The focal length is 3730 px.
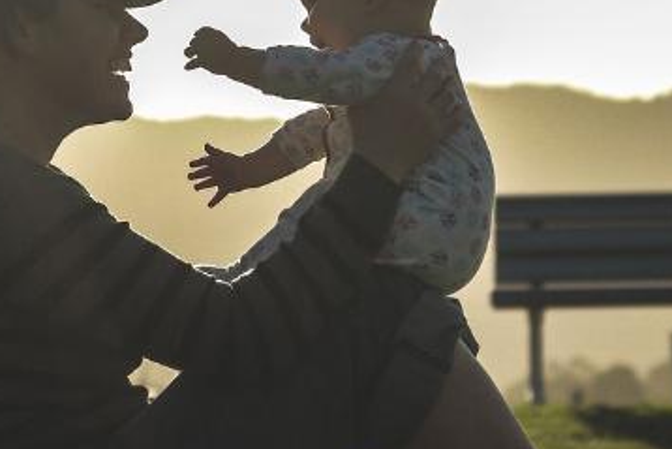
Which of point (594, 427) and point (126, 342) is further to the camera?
point (594, 427)

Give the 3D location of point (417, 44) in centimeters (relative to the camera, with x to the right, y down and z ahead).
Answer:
(16, -35, 718)

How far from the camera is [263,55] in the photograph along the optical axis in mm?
7298

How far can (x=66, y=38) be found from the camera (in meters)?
6.68

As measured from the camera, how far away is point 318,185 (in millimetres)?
7058

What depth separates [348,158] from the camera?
6.52 meters

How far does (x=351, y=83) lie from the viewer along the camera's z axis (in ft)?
23.1

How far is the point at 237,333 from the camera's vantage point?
19.9 feet

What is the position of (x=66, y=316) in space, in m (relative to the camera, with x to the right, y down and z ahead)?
(-0.44, 0.15, 6.13)

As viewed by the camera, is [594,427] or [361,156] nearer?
[361,156]

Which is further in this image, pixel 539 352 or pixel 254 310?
pixel 539 352

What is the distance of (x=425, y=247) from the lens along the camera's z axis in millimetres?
6666

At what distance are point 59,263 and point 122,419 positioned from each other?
0.46 metres

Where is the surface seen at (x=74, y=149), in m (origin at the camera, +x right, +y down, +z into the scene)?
(-0.51, -0.15, 7.30)

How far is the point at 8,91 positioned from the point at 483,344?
1.00m

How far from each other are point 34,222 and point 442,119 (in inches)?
36.6

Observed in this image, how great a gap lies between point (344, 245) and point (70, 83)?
0.72 meters

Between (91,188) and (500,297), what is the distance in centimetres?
1237

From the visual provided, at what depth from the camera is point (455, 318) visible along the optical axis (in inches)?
254

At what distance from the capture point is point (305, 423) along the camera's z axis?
245 inches

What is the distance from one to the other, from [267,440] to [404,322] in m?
0.33
